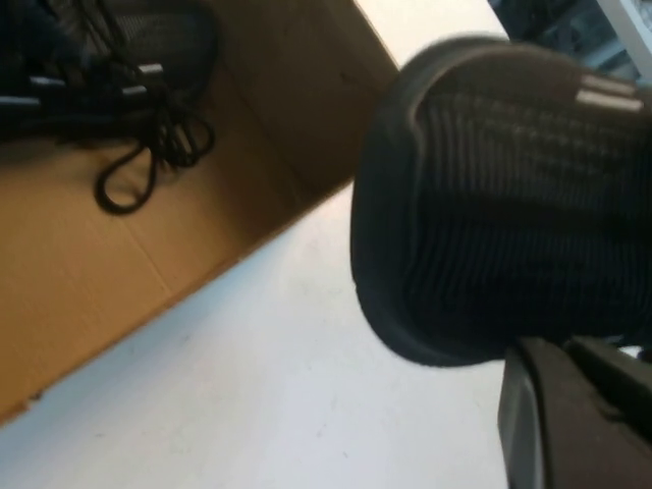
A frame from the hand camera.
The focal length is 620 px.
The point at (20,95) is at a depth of 29.4cm.
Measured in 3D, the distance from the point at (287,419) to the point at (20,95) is 23.9cm.
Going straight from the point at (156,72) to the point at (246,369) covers 18.8cm.
